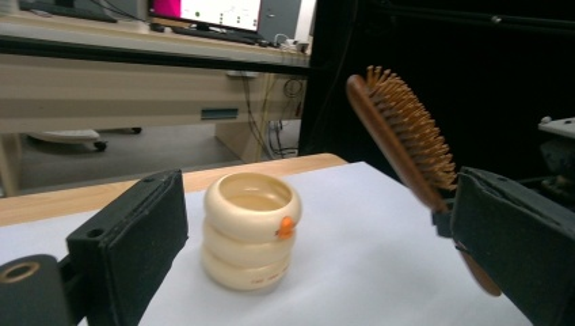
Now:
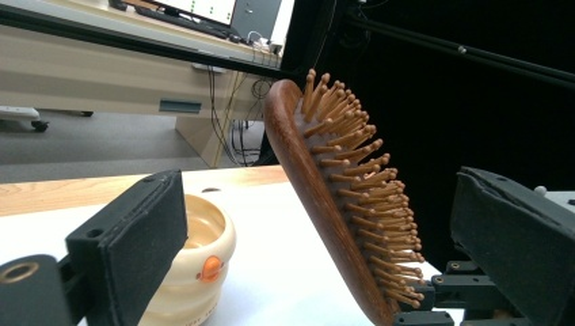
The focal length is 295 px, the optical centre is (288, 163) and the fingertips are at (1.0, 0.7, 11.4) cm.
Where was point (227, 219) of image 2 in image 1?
[292, 190]
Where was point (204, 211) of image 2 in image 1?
[268, 186]
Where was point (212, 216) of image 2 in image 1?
[276, 190]
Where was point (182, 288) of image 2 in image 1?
[260, 245]
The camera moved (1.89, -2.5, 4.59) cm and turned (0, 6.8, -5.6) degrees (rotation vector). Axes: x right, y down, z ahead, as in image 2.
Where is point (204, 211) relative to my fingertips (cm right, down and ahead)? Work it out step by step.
Same point in image 1: (268, 186)
Lens distortion: small
Corrected for the turn = (268, 186) rotated by (0, -6.8, 5.6) degrees = (230, 183)
Disparity in y = 183 - 211 = -28 px
Pixels from centre = 183 - 163 = 20 px
Depth = (focal length * move down - pixels from centre * move ahead) / disparity = (295 * (-2.5) - 20 * 4.59) / (-28) = (-737.5 - 91.8) / (-28) = -829.3 / (-28) = 29.6 cm
Right of the camera = (x - centre x) * depth / focal length = (204 - 288) * 29.6 / 295 = -8.4 cm
Down from the camera = (y - centre y) * depth / focal length = (211 - 163) * 29.6 / 295 = 4.8 cm
From the fingertips = (right, down, depth) - fingertips = (-8.4, 4.8, 29.6) - (1.0, 0.7, 11.4) = (-9.4, 4.1, 18.2) cm
If I closed now, would that point be between the fingertips? no
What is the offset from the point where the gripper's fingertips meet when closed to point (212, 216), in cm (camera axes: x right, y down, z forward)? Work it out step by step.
Same point in image 1: (276, 190)
Lens distortion: small
Corrected for the turn = (276, 190) rotated by (0, -6.8, 5.6) degrees = (238, 187)
Disparity in y = 187 - 216 = -29 px
Pixels from centre = 187 - 163 = 24 px
Depth = (focal length * move down - pixels from centre * move ahead) / disparity = (295 * (-2.5) - 24 * 4.59) / (-29) = (-737.5 - 110.16) / (-29) = -847.66 / (-29) = 29.2 cm
Right of the camera = (x - centre x) * depth / focal length = (212 - 288) * 29.2 / 295 = -7.5 cm
Down from the camera = (y - centre y) * depth / focal length = (216 - 163) * 29.2 / 295 = 5.2 cm
From the fingertips = (right, down, depth) - fingertips = (-7.5, 5.2, 29.2) - (1.0, 0.7, 11.4) = (-8.5, 4.5, 17.8) cm
If I closed now, would that point be between the fingertips? no
